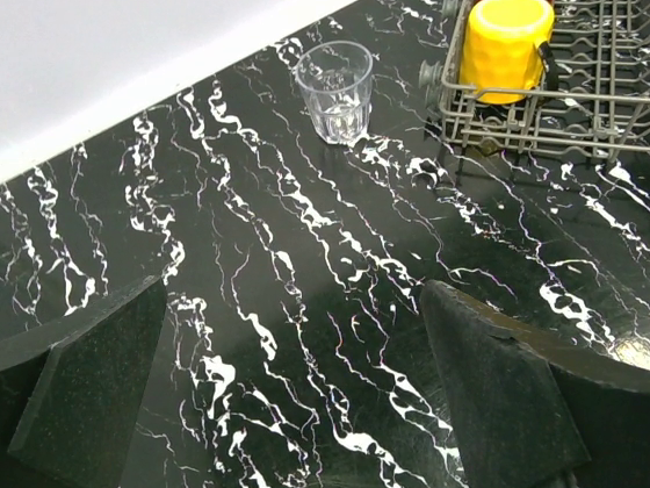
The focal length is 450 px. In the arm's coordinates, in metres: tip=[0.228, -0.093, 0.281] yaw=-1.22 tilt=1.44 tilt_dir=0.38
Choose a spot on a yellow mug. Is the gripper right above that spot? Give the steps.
Yellow mug: at (507, 54)
Going straight down, the gripper lands at: (362, 433)
Offset right in the image ≈ 0.178 m
Offset up in the image ≈ 0.341 m
Image right, in the arm's axes = (cos(yaw), sin(yaw)) = (cos(-1.22), sin(-1.22)) = (0.344, -0.939)
Image up, in the arm's axes = (-sin(yaw), cos(yaw)) = (0.939, 0.344)
Move = offset right × image right + offset up × image up = 0.178 × (0.344, -0.939) + 0.341 × (0.939, 0.344) = (0.381, -0.050) m
New position = tip + move = (0.228, -0.093) + (0.381, -0.050) = (0.609, -0.143) m
Length of the move = √(0.381² + (-0.050)²) = 0.384 m
Lined up (within 0.02 m)? 0.384 ≥ 0.02, so no
